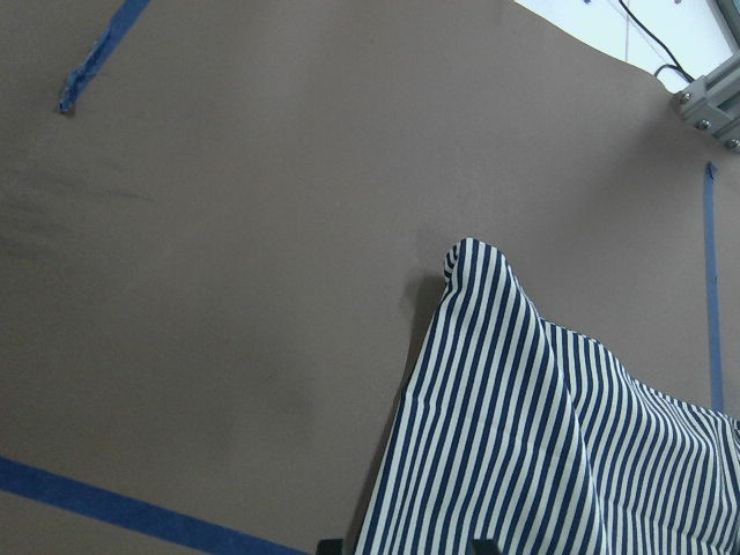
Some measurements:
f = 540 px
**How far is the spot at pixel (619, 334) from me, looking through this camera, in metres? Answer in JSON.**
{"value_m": 0.322}

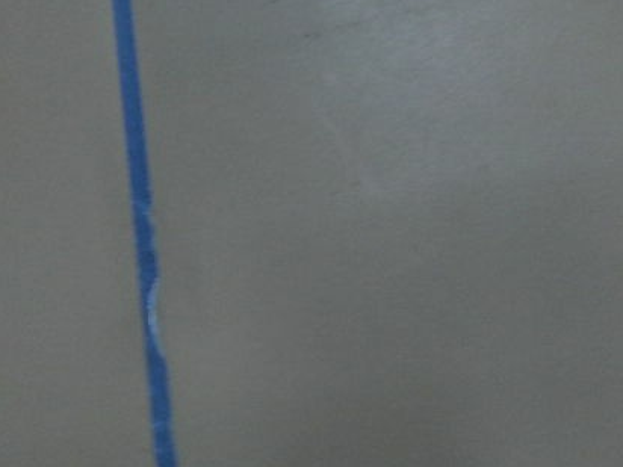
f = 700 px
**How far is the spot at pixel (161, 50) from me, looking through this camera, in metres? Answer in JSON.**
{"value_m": 0.354}

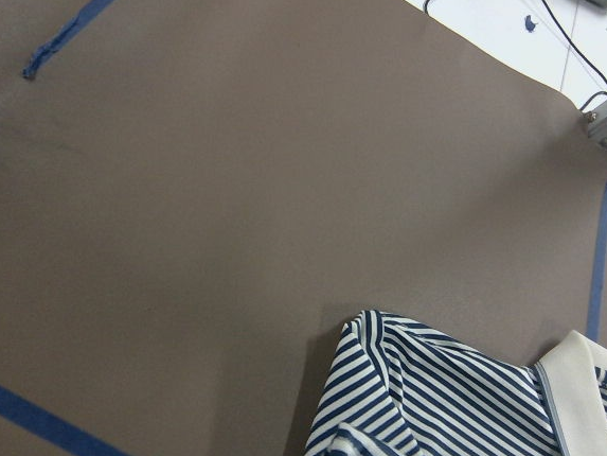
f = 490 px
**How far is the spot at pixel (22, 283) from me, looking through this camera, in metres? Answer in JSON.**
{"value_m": 0.237}

